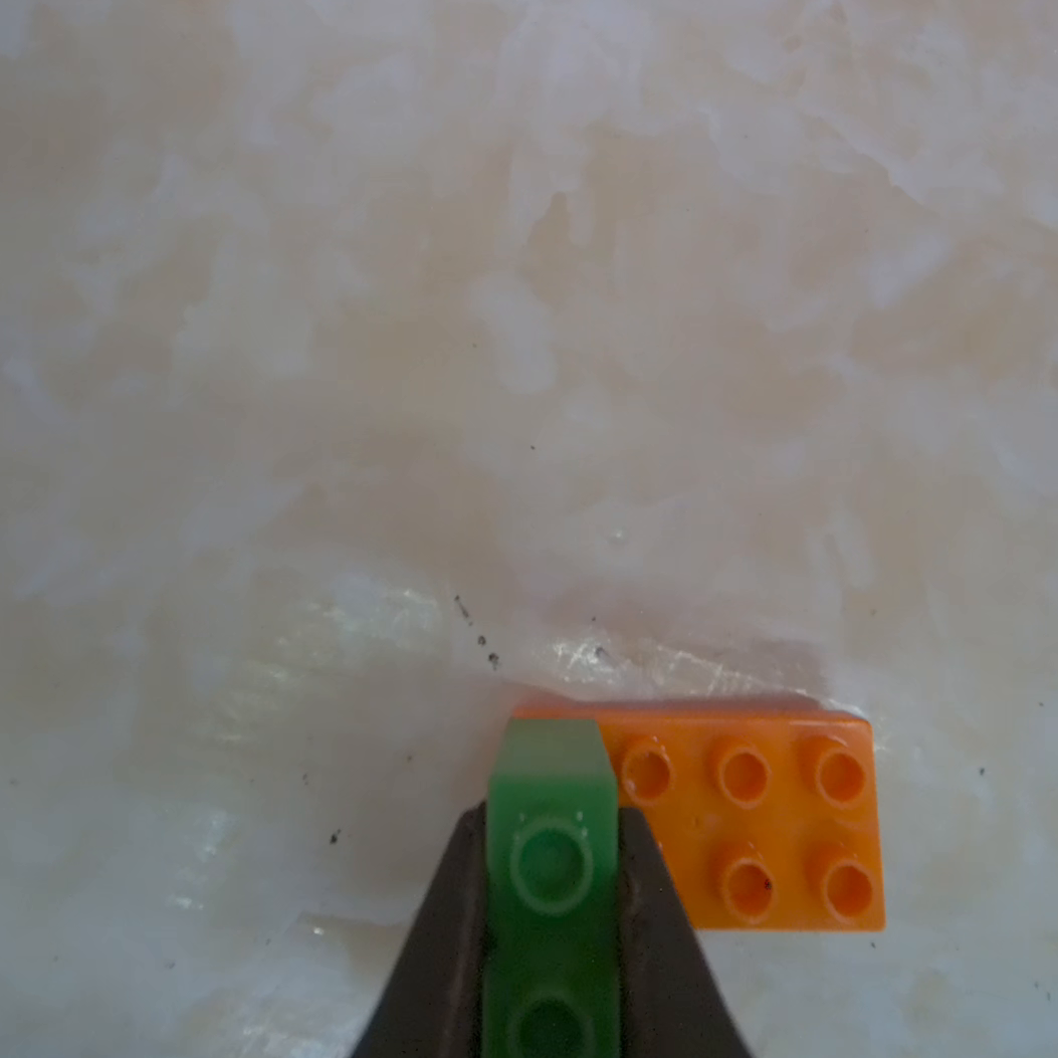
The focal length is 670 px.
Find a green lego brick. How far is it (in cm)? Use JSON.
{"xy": [553, 784], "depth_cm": 7.4}
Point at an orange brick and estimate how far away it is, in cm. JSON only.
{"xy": [754, 784], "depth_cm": 11.1}
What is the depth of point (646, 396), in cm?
13.4
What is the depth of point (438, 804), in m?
0.120
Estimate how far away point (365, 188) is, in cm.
13.8
